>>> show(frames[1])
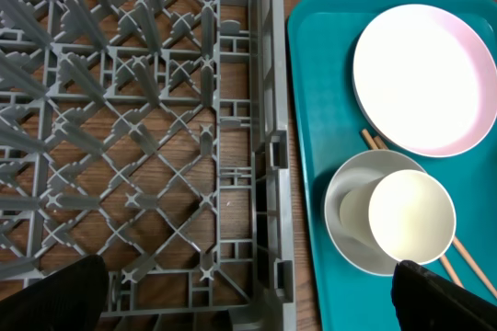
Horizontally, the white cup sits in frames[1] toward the right.
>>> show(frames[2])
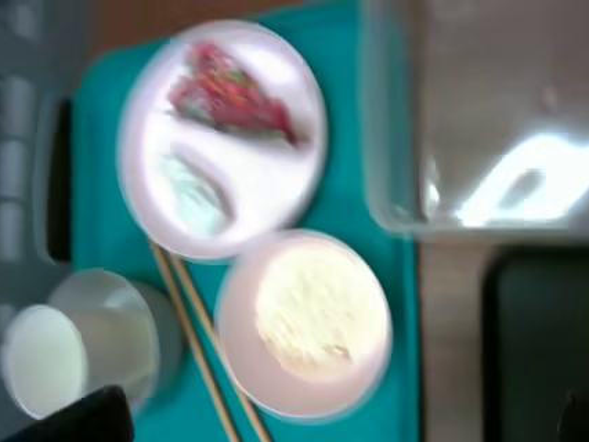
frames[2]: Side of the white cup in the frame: left.
